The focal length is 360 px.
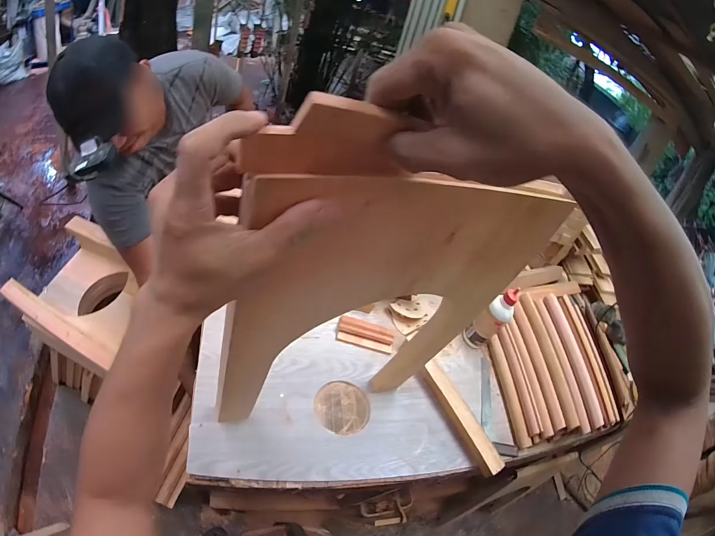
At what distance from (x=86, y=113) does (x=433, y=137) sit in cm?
56.5

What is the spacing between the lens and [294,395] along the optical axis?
663mm

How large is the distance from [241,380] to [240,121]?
372mm

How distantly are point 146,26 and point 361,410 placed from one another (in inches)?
88.86

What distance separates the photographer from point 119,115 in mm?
458

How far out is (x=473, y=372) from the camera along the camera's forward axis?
85.7cm

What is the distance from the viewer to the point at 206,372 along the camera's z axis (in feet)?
2.014

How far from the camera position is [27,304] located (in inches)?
25.96

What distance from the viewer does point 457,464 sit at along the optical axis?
66.9 centimetres

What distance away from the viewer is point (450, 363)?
2.780 feet

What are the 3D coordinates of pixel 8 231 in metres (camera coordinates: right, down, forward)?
(-2.266, -0.269, 1.541)

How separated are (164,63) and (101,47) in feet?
0.938

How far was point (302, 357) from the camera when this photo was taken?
0.732 m

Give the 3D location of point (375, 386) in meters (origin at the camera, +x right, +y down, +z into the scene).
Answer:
(0.044, 0.241, 0.716)

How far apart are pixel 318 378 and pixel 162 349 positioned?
51.5 cm

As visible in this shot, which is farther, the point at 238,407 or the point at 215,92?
the point at 215,92

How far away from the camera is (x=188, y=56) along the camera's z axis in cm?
66.9

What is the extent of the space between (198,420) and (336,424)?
26.1 cm

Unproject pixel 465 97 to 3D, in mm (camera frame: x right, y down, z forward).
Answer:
(52, -76, 147)
